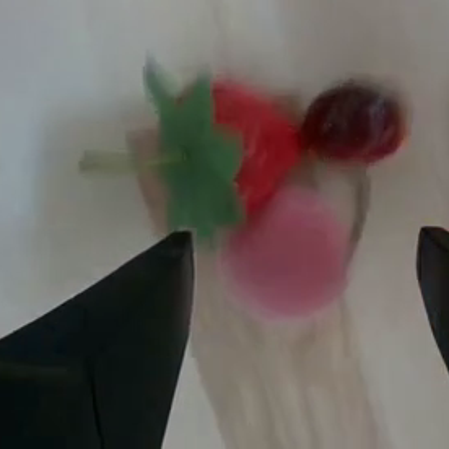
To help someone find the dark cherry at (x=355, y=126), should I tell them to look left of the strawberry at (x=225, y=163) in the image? no
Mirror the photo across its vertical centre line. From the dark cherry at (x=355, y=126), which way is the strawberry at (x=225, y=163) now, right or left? right
